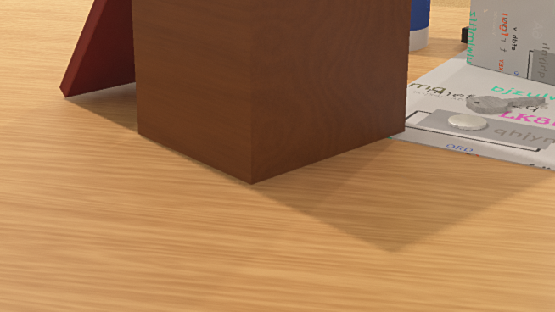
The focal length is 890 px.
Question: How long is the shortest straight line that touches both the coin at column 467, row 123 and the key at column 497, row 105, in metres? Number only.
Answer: 0.01

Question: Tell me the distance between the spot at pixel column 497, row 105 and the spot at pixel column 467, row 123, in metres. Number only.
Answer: 0.03

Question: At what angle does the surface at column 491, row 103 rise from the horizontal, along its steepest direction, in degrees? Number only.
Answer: 1

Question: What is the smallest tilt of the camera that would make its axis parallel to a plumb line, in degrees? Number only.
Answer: 69

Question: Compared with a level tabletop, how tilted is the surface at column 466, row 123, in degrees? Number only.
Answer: 2

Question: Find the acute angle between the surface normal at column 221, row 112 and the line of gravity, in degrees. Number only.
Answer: 90

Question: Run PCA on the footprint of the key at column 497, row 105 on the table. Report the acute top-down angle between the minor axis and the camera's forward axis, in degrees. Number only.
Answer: 15

